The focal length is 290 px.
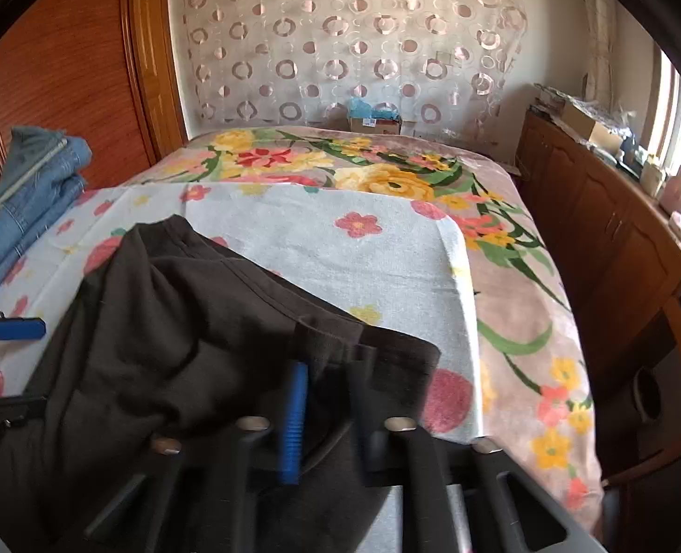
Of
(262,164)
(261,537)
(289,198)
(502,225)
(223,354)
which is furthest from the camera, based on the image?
(262,164)

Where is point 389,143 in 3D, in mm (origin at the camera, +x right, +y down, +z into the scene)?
(207, -550, 1125)

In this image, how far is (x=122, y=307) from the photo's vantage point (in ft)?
0.438

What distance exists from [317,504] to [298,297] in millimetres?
100

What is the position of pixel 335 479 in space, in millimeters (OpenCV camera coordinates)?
(-1, 76, 93)

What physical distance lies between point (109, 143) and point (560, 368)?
4.904 feet

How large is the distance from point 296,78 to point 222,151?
3.161 ft

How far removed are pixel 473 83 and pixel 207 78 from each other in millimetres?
1716

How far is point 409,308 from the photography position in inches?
6.38

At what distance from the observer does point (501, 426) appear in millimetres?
348

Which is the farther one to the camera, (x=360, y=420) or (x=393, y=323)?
(x=393, y=323)

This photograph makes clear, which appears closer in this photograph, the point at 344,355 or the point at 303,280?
the point at 344,355

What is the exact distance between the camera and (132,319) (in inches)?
5.18

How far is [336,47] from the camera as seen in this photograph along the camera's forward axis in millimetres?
1396

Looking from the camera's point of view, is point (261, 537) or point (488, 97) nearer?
point (261, 537)

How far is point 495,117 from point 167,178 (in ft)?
5.911

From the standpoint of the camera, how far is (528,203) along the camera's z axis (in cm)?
145.9

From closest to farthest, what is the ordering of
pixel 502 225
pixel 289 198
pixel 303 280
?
1. pixel 303 280
2. pixel 289 198
3. pixel 502 225

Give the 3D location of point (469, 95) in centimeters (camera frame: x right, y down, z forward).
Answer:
(78.9, -110.8, 143.5)

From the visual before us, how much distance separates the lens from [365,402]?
84 mm

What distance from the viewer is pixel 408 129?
164.8cm

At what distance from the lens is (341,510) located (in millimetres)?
84
